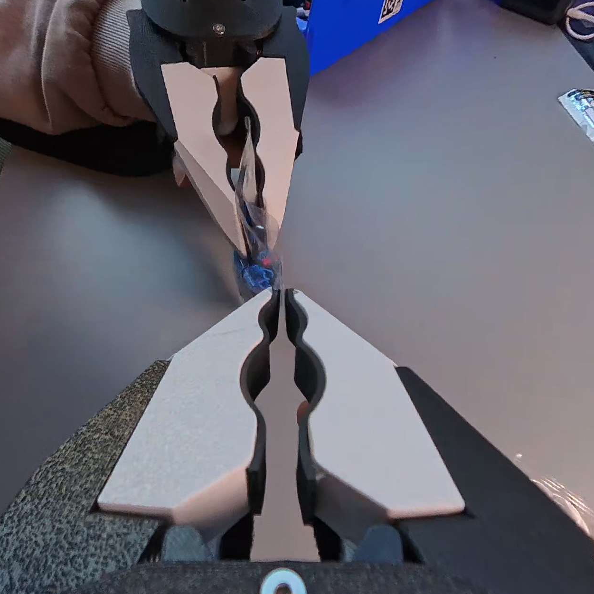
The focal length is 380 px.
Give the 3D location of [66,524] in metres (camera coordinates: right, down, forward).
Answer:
(-0.037, 0.037, 0.057)

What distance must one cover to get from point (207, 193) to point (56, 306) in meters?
0.14

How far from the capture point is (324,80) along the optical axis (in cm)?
40.9

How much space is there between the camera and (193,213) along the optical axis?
12.02 inches

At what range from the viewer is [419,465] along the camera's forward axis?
0.07 metres

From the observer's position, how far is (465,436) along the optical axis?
76mm

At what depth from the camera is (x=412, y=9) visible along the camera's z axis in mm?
479

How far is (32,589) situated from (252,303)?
0.08 m

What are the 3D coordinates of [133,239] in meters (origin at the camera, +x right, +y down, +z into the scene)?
(-0.124, -0.041, 0.289)

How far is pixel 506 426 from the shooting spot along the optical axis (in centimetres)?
22.7

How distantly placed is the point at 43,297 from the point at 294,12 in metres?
0.23

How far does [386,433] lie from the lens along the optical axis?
7.5cm

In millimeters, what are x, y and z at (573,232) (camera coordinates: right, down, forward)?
(218, -48, 313)

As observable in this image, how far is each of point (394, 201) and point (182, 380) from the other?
0.903 ft

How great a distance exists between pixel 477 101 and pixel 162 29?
32.2 centimetres

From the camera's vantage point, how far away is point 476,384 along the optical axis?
0.24 meters

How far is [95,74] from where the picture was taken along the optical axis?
28.7cm
